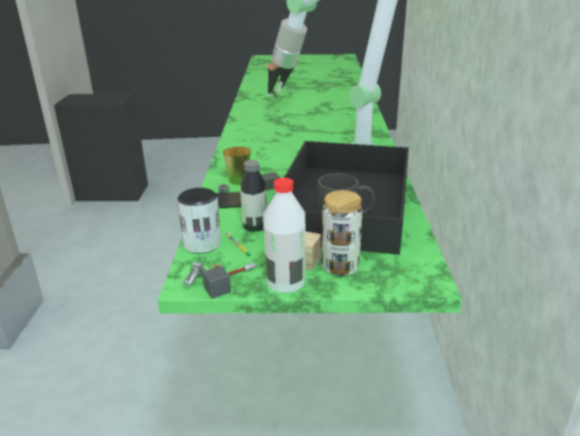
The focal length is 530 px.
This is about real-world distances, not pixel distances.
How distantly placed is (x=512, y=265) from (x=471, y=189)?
1.210 feet

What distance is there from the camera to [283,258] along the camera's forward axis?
881 millimetres

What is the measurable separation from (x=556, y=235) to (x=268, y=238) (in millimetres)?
588

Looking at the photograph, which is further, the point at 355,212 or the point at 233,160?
the point at 233,160

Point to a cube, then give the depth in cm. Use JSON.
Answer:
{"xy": [216, 282], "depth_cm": 89.0}

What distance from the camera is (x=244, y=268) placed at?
3.170ft

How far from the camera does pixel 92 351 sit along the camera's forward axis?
1979 mm

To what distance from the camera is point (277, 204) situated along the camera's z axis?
2.802 ft

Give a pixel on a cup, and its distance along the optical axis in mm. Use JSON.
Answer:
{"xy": [236, 163], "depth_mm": 1267}

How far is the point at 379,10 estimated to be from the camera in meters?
1.233

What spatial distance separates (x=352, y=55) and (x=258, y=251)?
6.021 feet

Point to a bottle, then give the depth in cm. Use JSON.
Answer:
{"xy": [284, 240], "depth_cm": 86.5}

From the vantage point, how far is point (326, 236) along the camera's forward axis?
0.926 metres

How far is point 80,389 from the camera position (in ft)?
5.956

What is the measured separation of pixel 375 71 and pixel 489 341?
0.775 metres

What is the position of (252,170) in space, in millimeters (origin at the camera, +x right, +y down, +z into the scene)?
(-73, -92, 1046)

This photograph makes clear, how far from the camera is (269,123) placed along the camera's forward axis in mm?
1715

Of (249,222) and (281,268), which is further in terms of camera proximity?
(249,222)

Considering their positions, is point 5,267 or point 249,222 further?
point 5,267

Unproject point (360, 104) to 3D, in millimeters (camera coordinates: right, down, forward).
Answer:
(180, -289, 1359)
